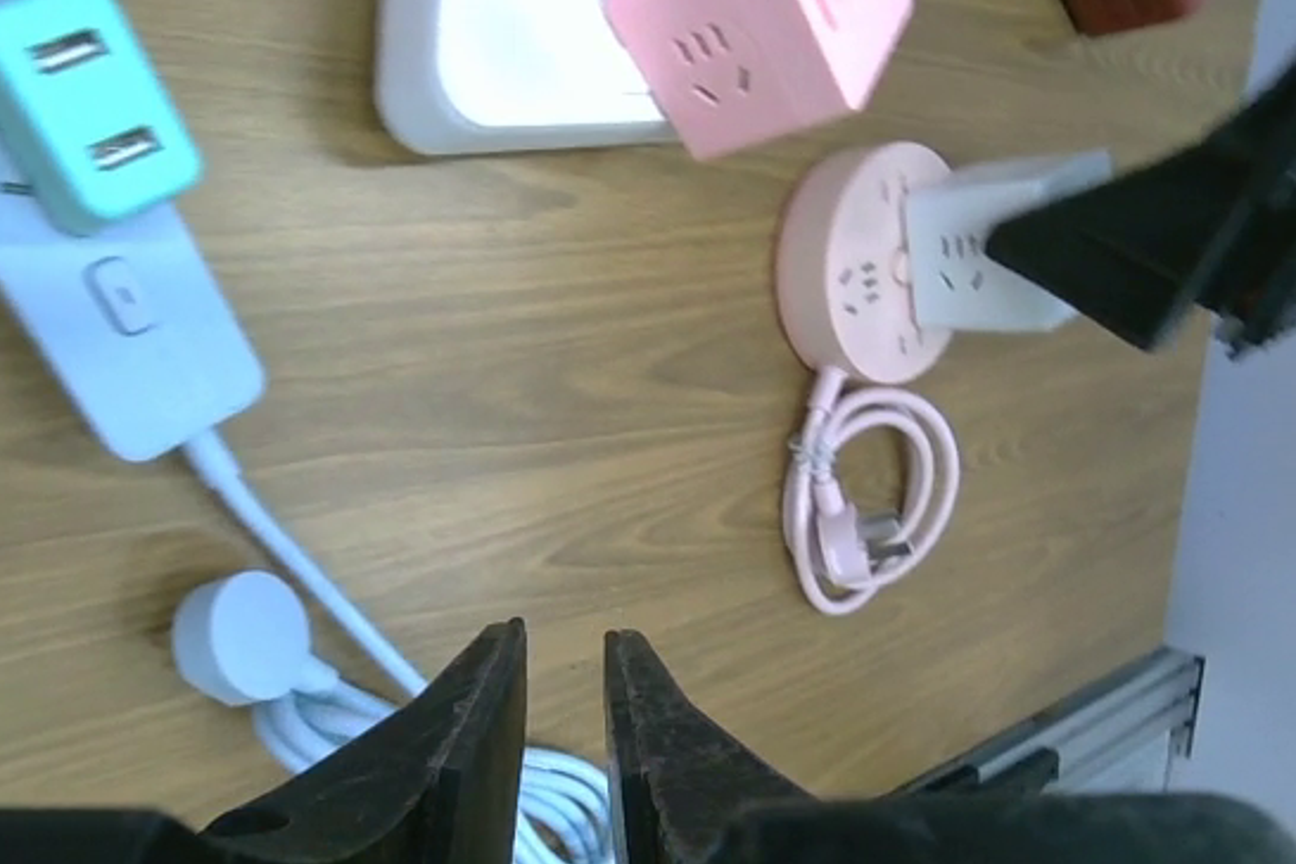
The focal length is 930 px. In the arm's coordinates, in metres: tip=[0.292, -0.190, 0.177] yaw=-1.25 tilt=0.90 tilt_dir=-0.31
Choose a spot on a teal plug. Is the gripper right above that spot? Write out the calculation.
Teal plug: at (58, 70)
Where the gripper would land: (269, 515)
Offset right in the image ≈ -0.051 m
Offset up in the image ≈ 0.098 m
Image right, in the arm's axes = (cos(yaw), sin(yaw)) = (cos(-1.25), sin(-1.25)) = (0.315, -0.949)
Image up, in the arm's axes = (-sin(yaw), cos(yaw)) = (0.949, 0.315)
Move = offset right * image right + offset up * image up = -0.051 * (0.315, -0.949) + 0.098 * (0.949, 0.315) = (0.077, 0.079) m
New position = tip + move = (0.292, -0.190) + (0.077, 0.079) = (0.369, -0.111) m
Distance to move = sqrt(0.077^2 + 0.079^2) = 0.110 m
Lined up (within 0.02 m)? 0.110 >= 0.02, so no
